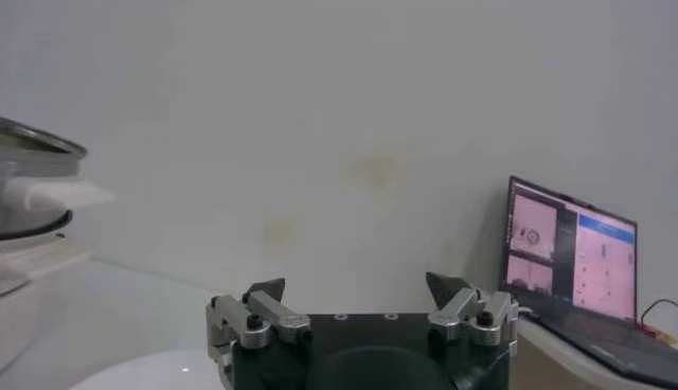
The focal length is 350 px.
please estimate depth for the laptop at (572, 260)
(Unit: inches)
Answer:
~29.2 in.
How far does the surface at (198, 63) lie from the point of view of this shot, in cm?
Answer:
~65.5 cm.
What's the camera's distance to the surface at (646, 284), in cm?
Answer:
~87.4 cm.
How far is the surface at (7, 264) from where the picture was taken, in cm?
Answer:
~26.7 cm.
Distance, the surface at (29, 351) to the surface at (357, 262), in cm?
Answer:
~52.6 cm.
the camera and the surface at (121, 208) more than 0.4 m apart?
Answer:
Yes.
